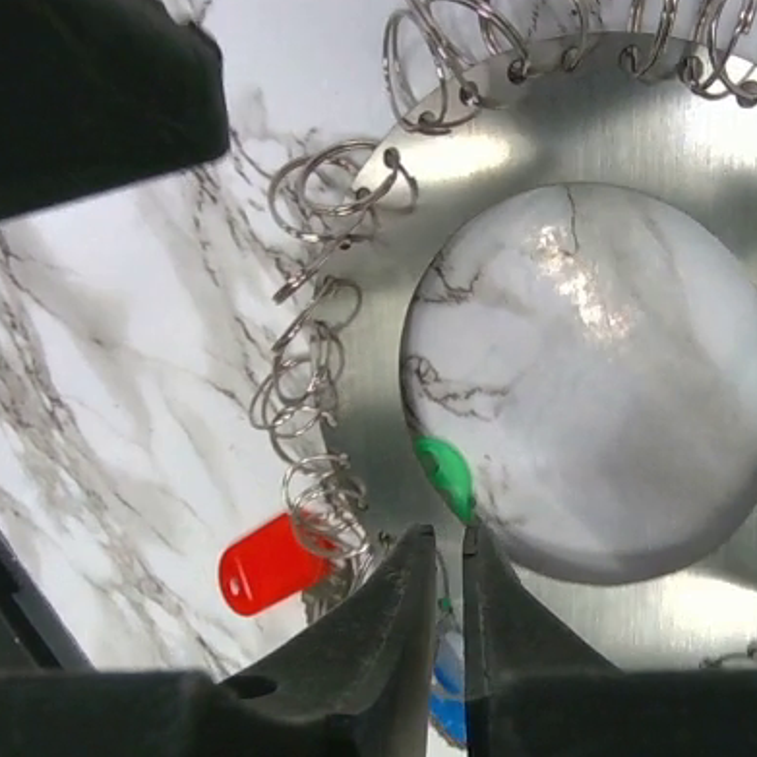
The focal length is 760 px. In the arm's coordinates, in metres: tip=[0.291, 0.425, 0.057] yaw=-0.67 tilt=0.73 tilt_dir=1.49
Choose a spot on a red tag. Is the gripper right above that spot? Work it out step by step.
Red tag: at (266, 566)
Going straight down, the gripper lands at: (523, 483)
Gap right in the image: about -0.081 m
Gap up in the image: about -0.038 m
Image right, in the arm's axes = (cos(yaw), sin(yaw)) = (cos(-0.67), sin(-0.67)) = (0.784, -0.621)
Image up, in the arm's axes = (-sin(yaw), cos(yaw)) = (0.621, 0.784)
Move = gap right * image right + gap up * image up = -0.081 * (0.784, -0.621) + (-0.038) * (0.621, 0.784) = (-0.087, 0.021) m
Target = tip + move = (0.291, 0.425) + (-0.087, 0.021) = (0.204, 0.446) m
Distance to move = sqrt((-0.087)^2 + 0.021^2) = 0.089 m
Lined up (within 0.02 m)? 0.089 >= 0.02, so no
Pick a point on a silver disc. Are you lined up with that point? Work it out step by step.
Silver disc: at (587, 124)
Going straight down, the gripper lands at: (523, 483)
Gap right in the image: about 0.015 m
Gap up in the image: about 0.078 m
Image right, in the arm's axes = (cos(yaw), sin(yaw)) = (cos(-0.67), sin(-0.67)) = (0.784, -0.621)
Image up, in the arm's axes = (-sin(yaw), cos(yaw)) = (0.621, 0.784)
Move = gap right * image right + gap up * image up = 0.015 * (0.784, -0.621) + 0.078 * (0.621, 0.784) = (0.060, 0.052) m
Target = tip + move = (0.291, 0.425) + (0.060, 0.052) = (0.351, 0.477) m
Distance to move = sqrt(0.060^2 + 0.052^2) = 0.079 m
Lined up (within 0.02 m)? 0.079 >= 0.02, so no
